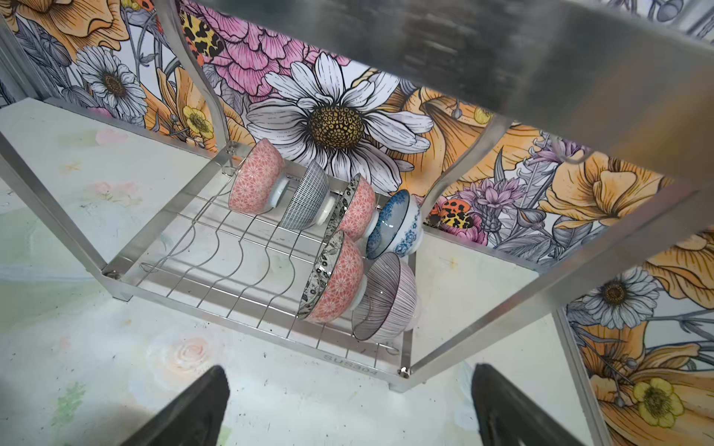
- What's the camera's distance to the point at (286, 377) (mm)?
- Its depth is about 318 mm.
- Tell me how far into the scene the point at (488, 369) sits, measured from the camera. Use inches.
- About 3.3 in.
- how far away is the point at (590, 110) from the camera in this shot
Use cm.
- I'd say 8.0 cm.
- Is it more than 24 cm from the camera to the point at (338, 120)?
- yes
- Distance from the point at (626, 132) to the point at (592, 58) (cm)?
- Around 2.9 cm.
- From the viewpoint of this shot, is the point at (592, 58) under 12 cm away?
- yes
